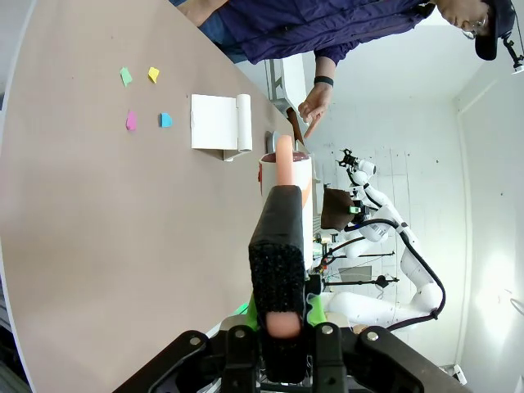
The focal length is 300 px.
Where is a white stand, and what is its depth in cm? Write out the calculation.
Pixel: (221, 119)
Opposite edges: (191, 127), (250, 127)
Apparent size = 250 - 191 = 59 px
True size ≈ 10.9 cm
Distance = focal length × true size / apparent size = 300 × 10.9 / 59 = 55.4 cm
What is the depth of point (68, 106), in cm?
26.1
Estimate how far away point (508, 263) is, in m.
2.308
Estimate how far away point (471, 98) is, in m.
2.900
